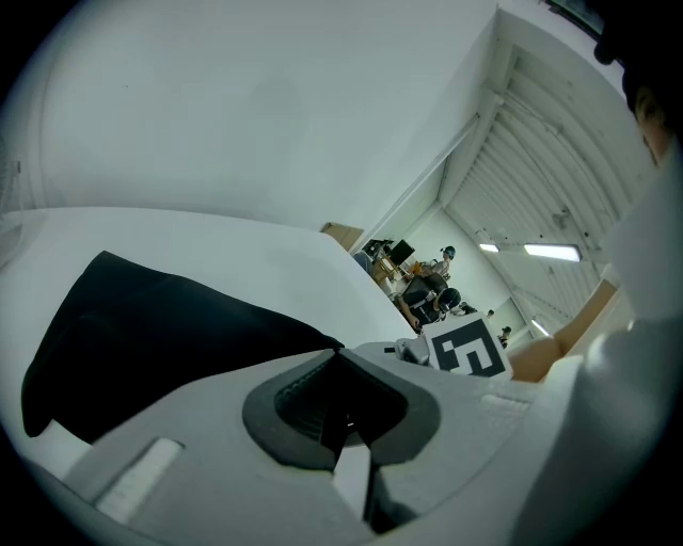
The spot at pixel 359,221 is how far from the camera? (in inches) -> 46.2 in.
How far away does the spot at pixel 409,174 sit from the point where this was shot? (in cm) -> 109.4 cm.
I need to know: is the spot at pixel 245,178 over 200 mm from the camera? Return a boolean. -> True
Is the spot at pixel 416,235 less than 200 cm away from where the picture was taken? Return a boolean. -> False
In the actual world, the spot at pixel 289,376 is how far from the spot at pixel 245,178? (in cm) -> 51.0 cm.
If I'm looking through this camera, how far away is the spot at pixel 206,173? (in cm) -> 29.3 cm.
